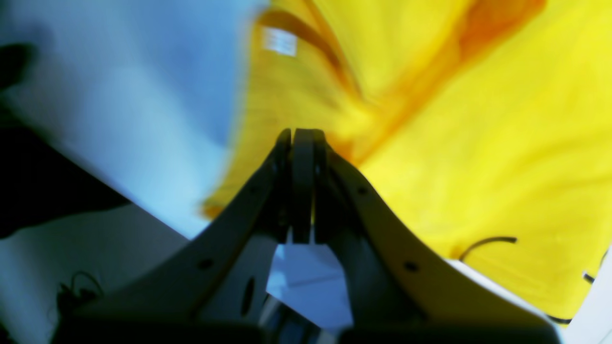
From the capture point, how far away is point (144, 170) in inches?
10.01

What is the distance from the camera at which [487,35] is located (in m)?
0.15

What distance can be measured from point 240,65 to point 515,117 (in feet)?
0.62

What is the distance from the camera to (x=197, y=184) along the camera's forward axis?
0.780 feet

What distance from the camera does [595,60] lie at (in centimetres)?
14.4

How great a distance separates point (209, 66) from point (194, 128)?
5.3 cm

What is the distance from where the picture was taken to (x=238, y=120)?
21.1 cm

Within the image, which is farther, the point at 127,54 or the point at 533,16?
the point at 127,54

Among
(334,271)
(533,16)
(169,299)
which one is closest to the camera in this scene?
(169,299)

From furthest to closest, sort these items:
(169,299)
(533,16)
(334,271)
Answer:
(334,271) > (533,16) > (169,299)

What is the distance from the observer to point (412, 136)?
175mm

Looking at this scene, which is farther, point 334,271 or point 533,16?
point 334,271

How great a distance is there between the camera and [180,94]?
221 mm

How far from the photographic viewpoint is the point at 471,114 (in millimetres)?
166

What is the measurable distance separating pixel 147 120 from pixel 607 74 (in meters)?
0.33

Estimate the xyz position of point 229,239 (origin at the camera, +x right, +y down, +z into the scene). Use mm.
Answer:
(-19, 17, 66)

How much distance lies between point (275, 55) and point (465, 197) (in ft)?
0.53

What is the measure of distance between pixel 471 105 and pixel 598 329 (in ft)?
0.56

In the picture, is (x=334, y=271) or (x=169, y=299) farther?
(x=334, y=271)

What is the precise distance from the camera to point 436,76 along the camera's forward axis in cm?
16.6

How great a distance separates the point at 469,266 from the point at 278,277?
151 millimetres

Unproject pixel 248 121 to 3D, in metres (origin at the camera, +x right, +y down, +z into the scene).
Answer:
(-0.046, -0.041, 0.209)

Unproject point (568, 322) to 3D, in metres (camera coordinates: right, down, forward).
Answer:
(0.179, 0.103, 0.175)
